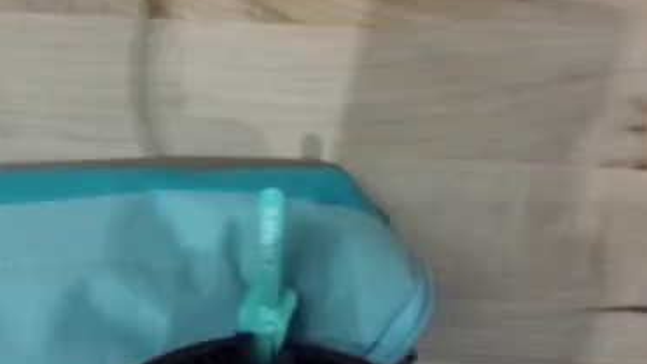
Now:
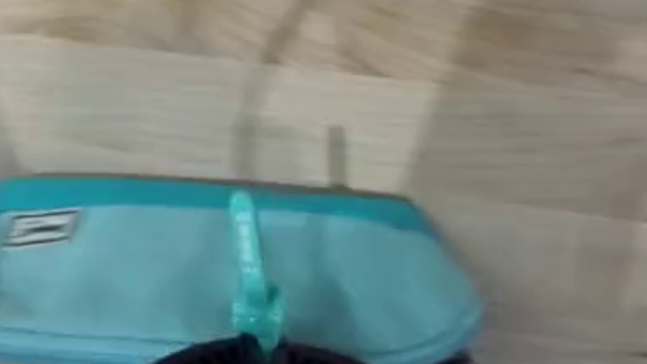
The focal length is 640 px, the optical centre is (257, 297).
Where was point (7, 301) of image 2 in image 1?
out of view
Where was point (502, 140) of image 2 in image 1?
[437, 89]
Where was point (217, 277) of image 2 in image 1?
[121, 285]
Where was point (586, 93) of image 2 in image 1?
[526, 27]
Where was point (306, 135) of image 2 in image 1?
[217, 100]
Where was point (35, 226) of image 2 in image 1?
out of view
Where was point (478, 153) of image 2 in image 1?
[410, 105]
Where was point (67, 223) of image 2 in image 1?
out of view
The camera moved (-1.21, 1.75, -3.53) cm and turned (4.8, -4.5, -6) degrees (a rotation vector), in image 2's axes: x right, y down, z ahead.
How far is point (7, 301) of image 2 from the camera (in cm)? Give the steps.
In image 1: out of view, so can't triangulate
Depth by eye ≈ 25.0 cm
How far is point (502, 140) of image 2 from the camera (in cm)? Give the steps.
In image 1: (437, 89)
Lens distortion: small
Corrected for the turn = (437, 89) rotated by (-4.8, 4.5, 6) degrees = (506, 165)
Parallax in y = 165 - 140 = 25 px
Pixels from centre = 165 - 297 = -132 px
Depth = (focal length * move down - pixels from centre * move ahead) / parallax = (640 * 1.75 - (-132) * (-3.53)) / 25 = (1120 - 465.96) / 25 = 654.04 / 25 = 26.2 cm
